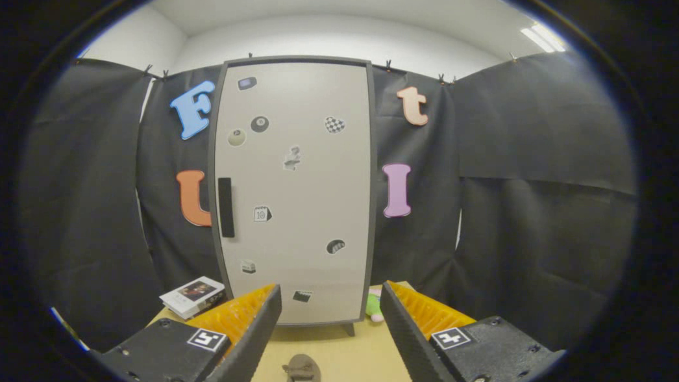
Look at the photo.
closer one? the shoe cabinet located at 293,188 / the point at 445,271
That would be the shoe cabinet located at 293,188.

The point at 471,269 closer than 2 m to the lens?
yes

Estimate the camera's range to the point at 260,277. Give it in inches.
18.0 in or so.

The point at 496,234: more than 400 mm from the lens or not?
yes

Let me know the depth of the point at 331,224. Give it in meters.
0.479 m from the camera.

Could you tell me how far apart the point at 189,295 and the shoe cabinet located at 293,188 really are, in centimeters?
About 64.1 cm apart.

